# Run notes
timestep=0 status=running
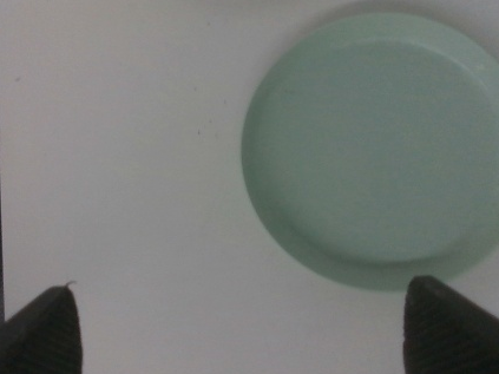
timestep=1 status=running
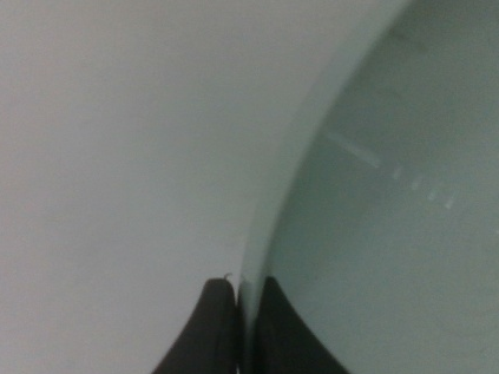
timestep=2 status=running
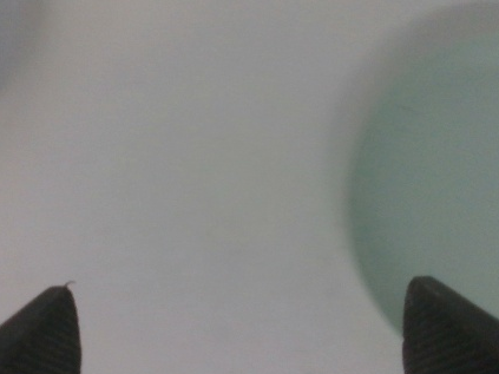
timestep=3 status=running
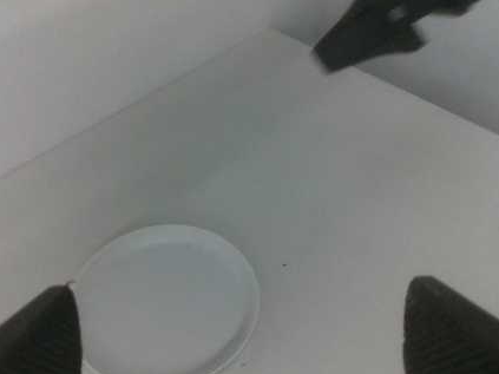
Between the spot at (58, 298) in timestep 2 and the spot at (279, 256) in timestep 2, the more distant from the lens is the spot at (279, 256) in timestep 2.
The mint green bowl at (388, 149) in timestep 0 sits 37.5 cm from the camera.
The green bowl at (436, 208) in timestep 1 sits 15.0 cm from the camera.
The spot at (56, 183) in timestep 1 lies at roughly 18.9 cm from the camera.
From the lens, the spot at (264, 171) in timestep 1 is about 21.4 cm away.
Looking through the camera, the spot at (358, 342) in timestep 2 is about 29.7 cm away.
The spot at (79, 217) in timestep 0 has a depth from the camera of 39.0 cm.
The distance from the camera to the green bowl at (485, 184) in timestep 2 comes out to 31.2 cm.
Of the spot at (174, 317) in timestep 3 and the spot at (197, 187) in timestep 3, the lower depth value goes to the spot at (174, 317) in timestep 3.
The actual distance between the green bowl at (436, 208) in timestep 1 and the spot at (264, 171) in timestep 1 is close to 7.9 cm.
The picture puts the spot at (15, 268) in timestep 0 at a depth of 38.8 cm.
